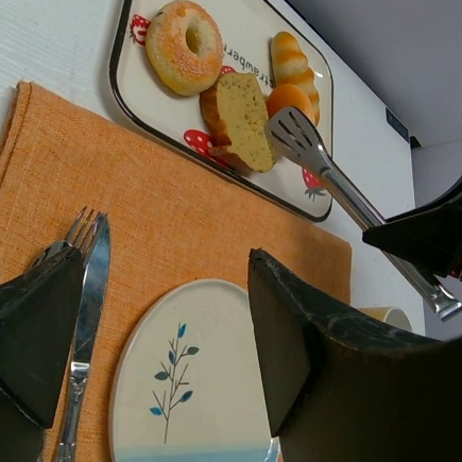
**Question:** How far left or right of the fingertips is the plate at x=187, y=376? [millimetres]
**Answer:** 12 millimetres right

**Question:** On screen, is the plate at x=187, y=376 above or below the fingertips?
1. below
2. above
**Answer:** 1.

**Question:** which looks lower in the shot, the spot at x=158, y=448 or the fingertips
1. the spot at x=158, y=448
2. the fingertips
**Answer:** 1.

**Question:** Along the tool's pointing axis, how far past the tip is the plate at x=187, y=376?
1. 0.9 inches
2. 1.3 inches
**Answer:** 2.

